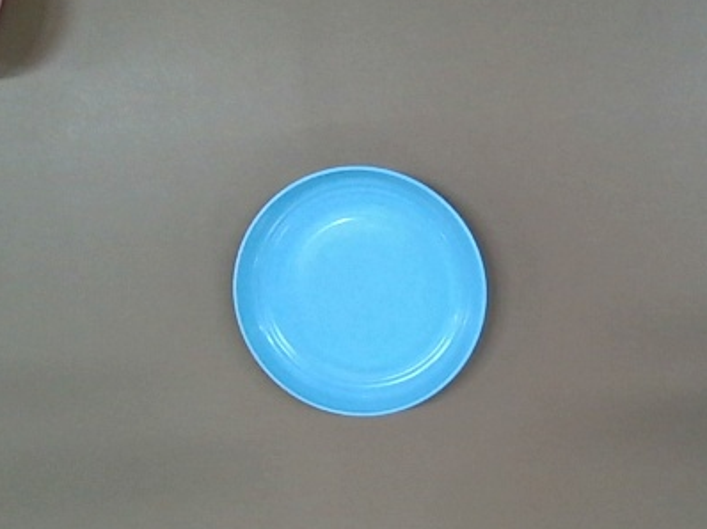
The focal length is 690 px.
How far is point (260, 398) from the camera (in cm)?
58.5
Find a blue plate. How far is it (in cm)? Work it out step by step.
Position in the image: (359, 268)
Edges: (233, 291), (485, 291)
Size in the image = 485 - 233 = 252 px
Real size ~ 20.0 cm
Distance from the camera = focal length * real size / size in the image = 690 * 20.0 / 252 = 54.8 cm
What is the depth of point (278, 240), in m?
0.547
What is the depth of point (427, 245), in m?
0.550
